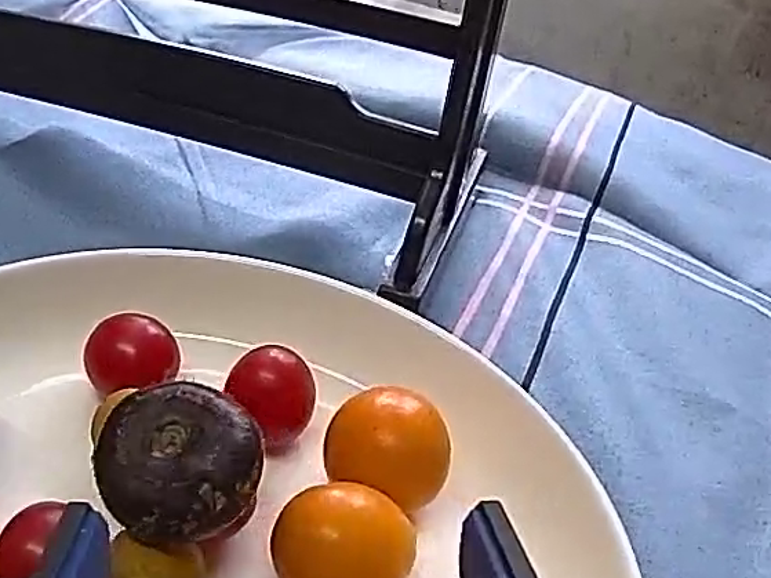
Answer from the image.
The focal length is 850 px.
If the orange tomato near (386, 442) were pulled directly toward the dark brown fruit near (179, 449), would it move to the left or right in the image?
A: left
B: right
A: left
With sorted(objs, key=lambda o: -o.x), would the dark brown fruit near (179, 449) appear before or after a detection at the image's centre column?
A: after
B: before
A: after
